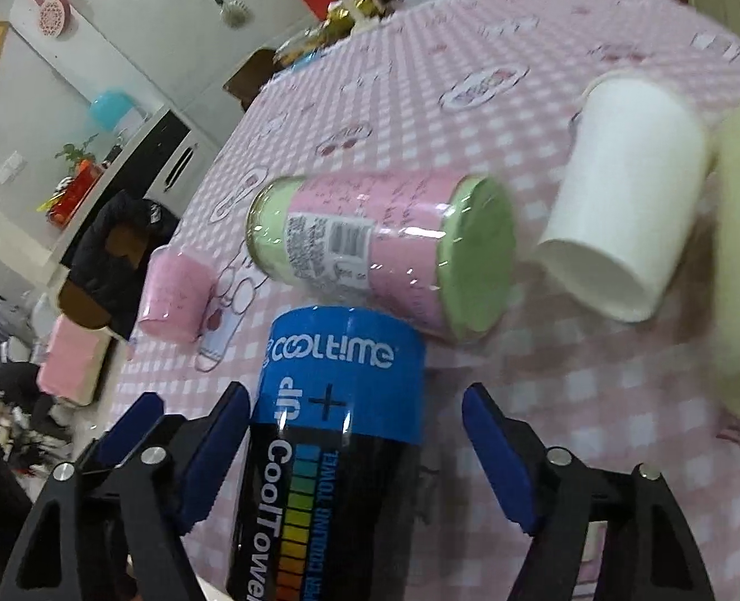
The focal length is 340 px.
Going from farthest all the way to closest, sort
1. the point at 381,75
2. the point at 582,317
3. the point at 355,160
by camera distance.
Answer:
1. the point at 381,75
2. the point at 355,160
3. the point at 582,317

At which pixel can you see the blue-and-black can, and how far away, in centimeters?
(335, 470), 8.8 centimeters

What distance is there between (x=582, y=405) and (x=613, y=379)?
0.02 metres

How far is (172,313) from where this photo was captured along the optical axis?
243 millimetres

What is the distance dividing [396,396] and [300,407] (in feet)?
0.10

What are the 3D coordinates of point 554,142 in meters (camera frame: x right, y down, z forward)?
(0.122, -0.103, 0.186)

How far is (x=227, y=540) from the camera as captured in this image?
156mm

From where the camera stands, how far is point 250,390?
0.687 ft

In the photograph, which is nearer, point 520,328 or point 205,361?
point 520,328

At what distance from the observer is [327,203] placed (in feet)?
0.48

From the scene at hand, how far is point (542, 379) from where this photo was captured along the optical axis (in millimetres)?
129

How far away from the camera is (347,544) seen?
0.08 m

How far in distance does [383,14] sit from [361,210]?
0.82 metres

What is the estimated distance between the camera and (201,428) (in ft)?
0.27

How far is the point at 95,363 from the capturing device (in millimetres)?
1912

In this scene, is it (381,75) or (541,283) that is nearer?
(541,283)

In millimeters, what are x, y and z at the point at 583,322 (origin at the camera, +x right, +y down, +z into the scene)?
(94, 10, 131)

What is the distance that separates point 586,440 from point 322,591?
4.22 inches
